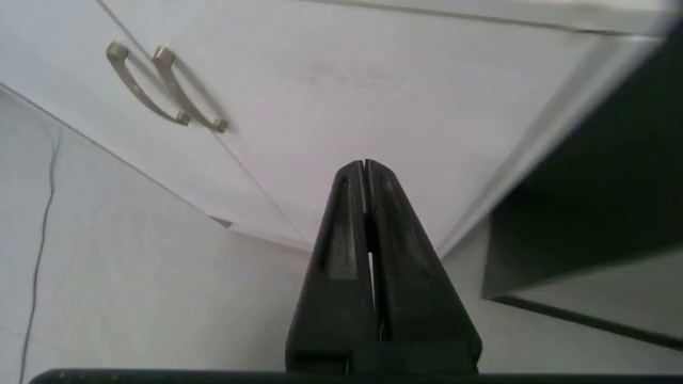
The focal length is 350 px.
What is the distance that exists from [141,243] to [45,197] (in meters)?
0.458

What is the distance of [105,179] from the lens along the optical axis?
1.232 metres

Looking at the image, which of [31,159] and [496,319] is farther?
[31,159]

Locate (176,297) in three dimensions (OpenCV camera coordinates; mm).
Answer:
(-485, 321, 1041)

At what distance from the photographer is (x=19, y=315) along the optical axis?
1088 millimetres

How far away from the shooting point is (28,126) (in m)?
1.348

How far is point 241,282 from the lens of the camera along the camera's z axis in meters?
1.030

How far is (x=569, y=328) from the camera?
2.911 feet

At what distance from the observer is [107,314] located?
3.450 feet

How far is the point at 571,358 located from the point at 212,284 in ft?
3.226

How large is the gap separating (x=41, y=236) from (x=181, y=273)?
1.836ft

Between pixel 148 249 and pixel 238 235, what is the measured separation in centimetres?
30.3

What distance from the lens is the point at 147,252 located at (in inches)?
43.69

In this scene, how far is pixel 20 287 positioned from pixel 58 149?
505 mm

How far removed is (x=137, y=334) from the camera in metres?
1.019

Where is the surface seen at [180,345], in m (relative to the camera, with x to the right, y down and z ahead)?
(-0.451, 0.444, 0.993)

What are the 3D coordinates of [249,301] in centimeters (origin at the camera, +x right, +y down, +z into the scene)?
(-25.9, 32.3, 100.9)

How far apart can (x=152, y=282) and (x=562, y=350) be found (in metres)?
1.162

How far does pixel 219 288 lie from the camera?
1.031 meters
